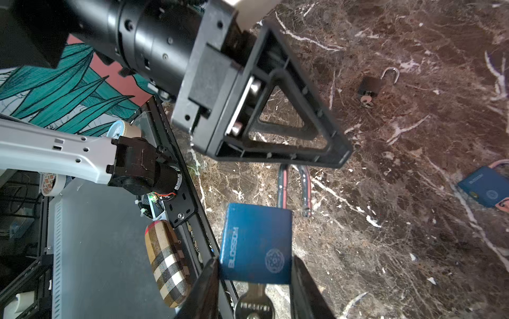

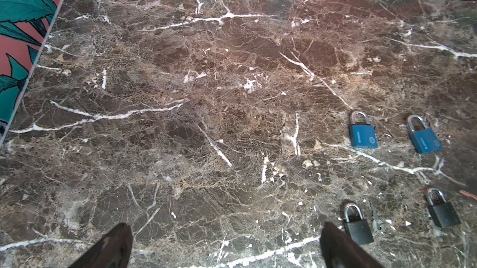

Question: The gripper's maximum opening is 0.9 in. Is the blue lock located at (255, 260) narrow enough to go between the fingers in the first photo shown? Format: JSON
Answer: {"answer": false}

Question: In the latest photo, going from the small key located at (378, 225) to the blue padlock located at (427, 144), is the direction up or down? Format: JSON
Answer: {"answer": "up"}

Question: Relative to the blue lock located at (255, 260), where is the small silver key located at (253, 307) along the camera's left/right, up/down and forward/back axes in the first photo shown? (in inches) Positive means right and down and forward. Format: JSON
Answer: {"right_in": 0.0, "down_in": 0.7, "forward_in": -0.2}

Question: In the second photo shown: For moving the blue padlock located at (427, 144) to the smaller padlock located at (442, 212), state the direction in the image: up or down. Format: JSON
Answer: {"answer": "down"}

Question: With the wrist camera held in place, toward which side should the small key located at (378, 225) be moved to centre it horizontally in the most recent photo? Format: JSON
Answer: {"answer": "left"}

